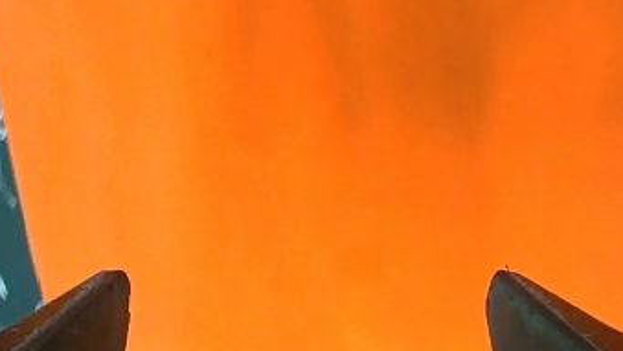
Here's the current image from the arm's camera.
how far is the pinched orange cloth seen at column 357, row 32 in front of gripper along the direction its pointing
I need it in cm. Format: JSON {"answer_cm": 7.5}
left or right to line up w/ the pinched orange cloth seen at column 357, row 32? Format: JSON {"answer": "right"}
